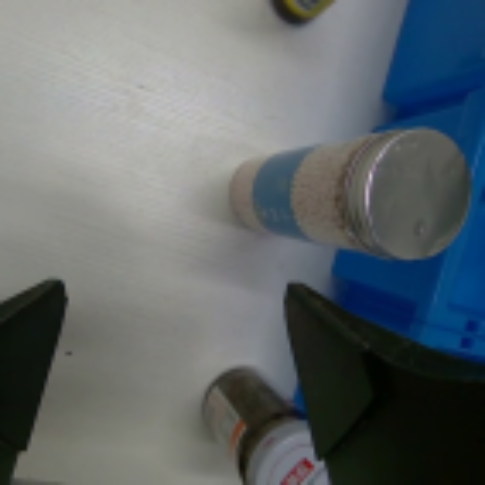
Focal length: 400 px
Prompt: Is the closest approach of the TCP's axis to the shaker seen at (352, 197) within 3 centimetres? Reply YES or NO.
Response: NO

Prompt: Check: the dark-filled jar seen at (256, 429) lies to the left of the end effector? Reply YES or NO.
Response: NO

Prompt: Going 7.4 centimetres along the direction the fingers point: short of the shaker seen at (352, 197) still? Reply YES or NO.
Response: NO

